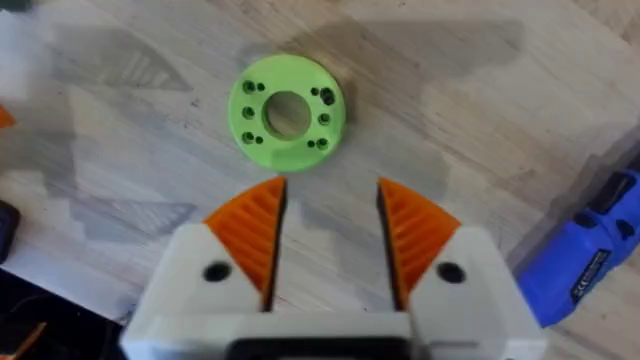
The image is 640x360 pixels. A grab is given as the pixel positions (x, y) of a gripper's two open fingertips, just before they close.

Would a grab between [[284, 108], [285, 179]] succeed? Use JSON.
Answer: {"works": true}

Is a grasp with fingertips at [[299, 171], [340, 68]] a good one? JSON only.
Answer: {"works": true}

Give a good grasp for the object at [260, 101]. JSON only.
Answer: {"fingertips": [[224, 78], [286, 110]]}

